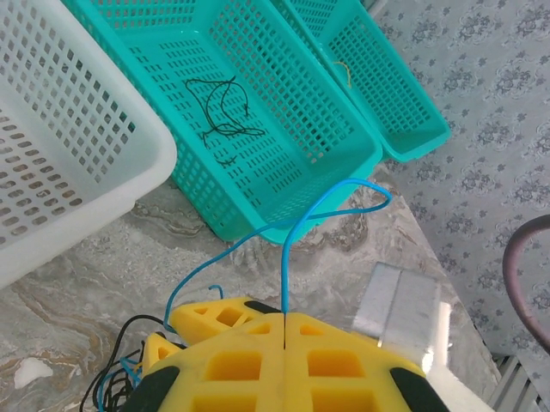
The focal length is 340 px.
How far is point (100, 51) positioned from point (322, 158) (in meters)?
0.304

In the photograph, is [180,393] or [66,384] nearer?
[180,393]

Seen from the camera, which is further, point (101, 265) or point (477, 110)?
point (477, 110)

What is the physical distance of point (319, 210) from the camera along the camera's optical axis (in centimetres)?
31.9

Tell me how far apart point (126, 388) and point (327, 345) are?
9.95 inches

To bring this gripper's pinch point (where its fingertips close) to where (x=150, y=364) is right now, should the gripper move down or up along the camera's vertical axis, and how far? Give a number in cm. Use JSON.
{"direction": "down", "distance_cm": 3.1}

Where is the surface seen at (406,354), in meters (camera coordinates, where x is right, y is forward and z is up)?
(0.033, 0.088, -0.039)

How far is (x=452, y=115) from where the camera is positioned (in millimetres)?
618

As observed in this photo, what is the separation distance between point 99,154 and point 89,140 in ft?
0.046

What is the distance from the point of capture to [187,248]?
0.341 metres

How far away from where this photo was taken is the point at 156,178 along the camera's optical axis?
9.35 inches

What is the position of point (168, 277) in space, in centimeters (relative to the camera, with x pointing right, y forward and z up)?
(-10.5, 31.7, -6.7)

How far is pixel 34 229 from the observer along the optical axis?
0.874 feet

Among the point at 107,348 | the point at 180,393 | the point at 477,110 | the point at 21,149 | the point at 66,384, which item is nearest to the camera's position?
the point at 180,393

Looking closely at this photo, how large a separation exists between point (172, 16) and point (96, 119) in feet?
0.827

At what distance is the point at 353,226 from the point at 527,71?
374 millimetres

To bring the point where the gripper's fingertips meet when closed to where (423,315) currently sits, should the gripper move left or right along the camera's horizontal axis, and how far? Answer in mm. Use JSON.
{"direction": "right", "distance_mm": 42}

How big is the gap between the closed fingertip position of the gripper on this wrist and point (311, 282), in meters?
0.326

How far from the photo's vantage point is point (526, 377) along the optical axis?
587mm

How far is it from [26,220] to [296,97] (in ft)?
1.141

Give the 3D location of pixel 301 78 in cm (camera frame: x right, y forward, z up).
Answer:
(3.0, 45.7, 17.4)

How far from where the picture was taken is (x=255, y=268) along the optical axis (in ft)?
1.233

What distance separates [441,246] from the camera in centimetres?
67.0

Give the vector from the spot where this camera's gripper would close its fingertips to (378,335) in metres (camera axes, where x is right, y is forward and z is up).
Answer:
(0.027, 0.001, -0.001)

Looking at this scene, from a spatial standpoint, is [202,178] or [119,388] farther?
[202,178]

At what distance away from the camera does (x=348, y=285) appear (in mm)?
445

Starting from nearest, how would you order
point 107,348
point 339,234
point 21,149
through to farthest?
point 107,348
point 21,149
point 339,234
